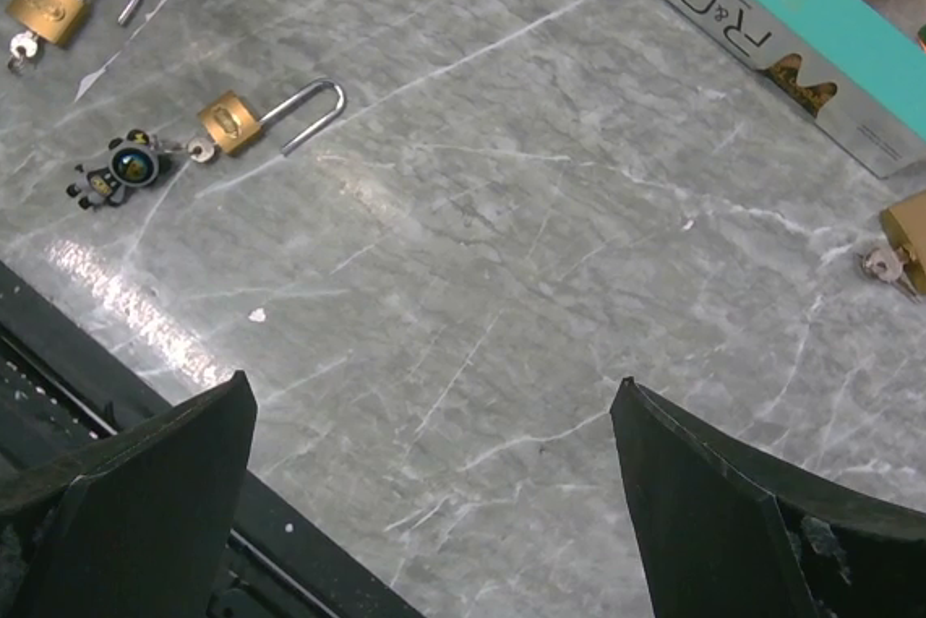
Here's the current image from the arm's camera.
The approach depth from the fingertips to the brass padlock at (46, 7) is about 0.301m.
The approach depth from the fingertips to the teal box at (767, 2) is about 0.276m.
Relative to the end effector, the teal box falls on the right.
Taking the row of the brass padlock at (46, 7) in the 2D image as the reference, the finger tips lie below it.
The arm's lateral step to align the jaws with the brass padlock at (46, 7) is 0.240m to the left.
